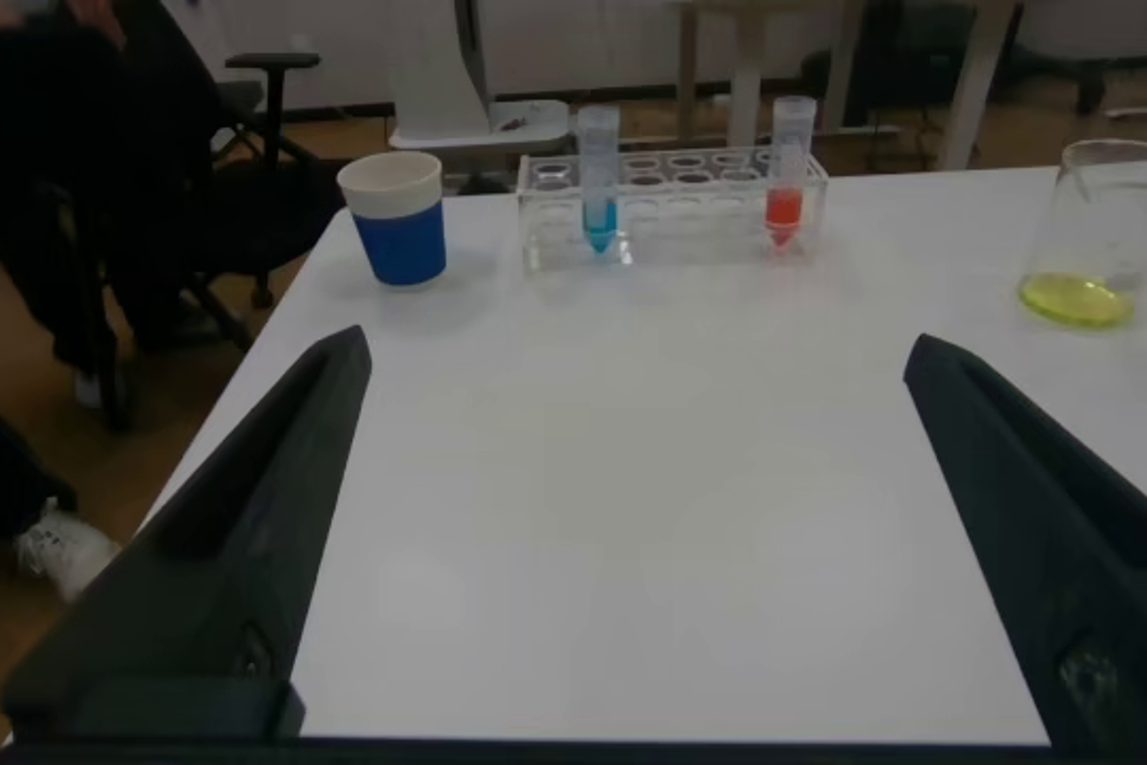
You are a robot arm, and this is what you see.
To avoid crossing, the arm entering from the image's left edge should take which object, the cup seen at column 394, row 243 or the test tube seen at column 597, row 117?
the cup
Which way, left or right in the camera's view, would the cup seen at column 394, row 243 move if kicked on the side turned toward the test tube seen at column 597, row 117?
left
